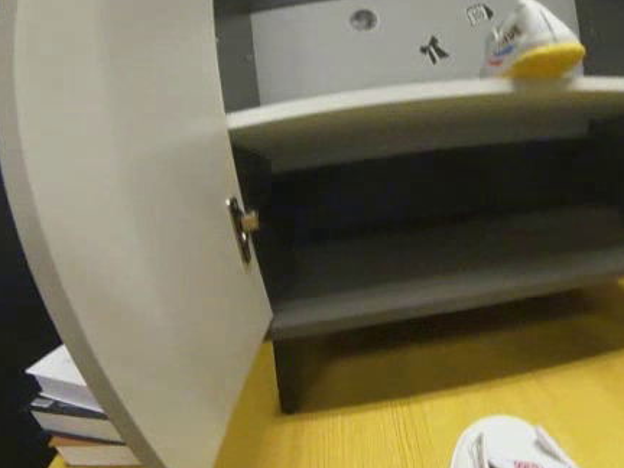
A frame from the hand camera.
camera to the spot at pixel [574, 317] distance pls 494 millimeters
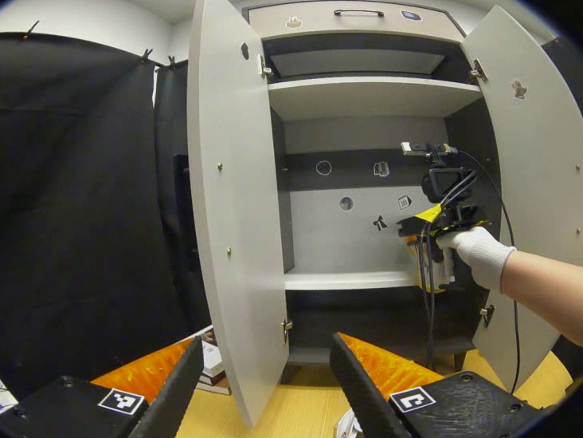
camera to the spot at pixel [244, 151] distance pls 299 millimeters
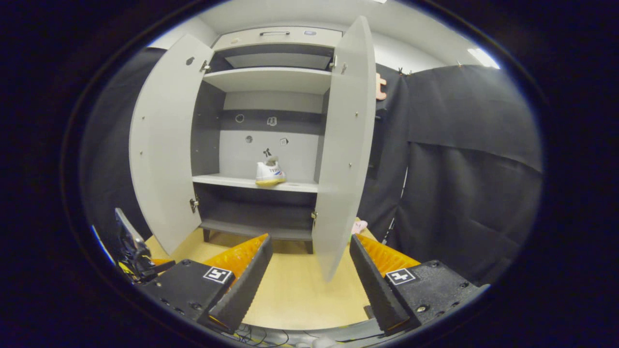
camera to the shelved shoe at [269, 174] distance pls 428 millimeters
